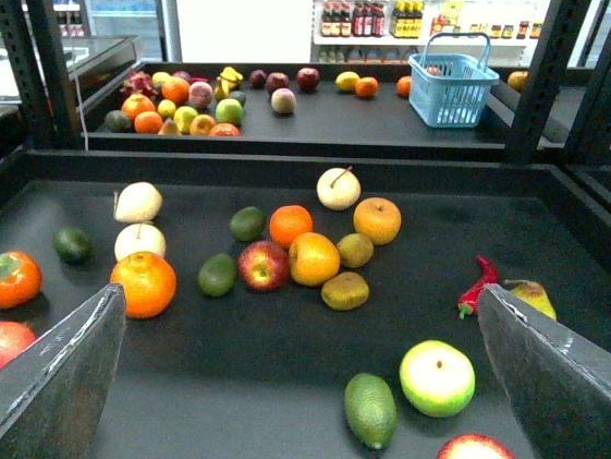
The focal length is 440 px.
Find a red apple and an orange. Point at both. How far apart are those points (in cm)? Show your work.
Red apple: at (264, 262), depth ≈ 69.1 cm
Orange: at (145, 274), depth ≈ 62.4 cm
Offset across the image ≈ 17.1 cm
Depth offset = 69.1 - 62.4 = 6.7 cm
Total distance = √(offset across the image² + depth offset²) = √(17.1² + 6.7²) = 18.4 cm
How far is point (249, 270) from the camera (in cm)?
69.3
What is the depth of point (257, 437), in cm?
49.6
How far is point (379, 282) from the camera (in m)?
0.720
